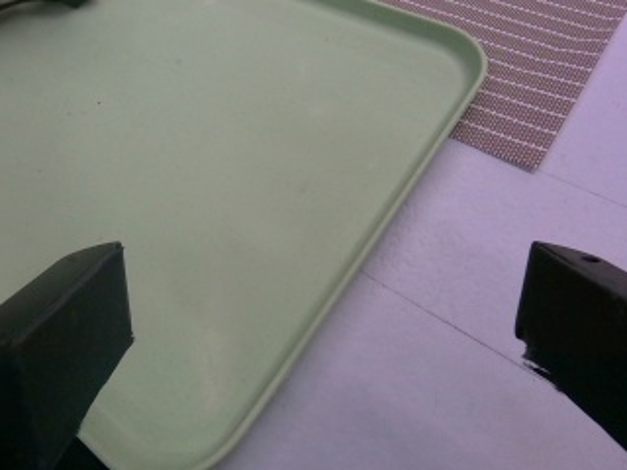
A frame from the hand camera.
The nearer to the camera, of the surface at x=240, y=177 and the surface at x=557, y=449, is the surface at x=557, y=449.
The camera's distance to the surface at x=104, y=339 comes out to 7.8 centimetres.
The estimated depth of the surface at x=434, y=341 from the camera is 17.5 centimetres.
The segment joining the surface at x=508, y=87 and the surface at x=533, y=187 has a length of 6.5 centimetres.
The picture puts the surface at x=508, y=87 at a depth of 23.8 centimetres.
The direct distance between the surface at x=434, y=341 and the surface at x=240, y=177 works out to 11.9 centimetres.
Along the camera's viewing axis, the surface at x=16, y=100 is 25.3 centimetres out.
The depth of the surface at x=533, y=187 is 20.9 centimetres.
